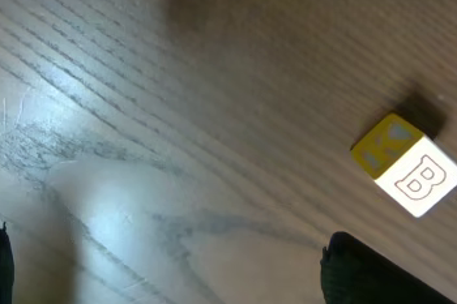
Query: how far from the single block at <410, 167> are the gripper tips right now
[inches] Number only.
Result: 5.5
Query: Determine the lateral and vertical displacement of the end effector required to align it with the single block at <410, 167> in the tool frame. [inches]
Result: 4.2 to the right / 1.3 down
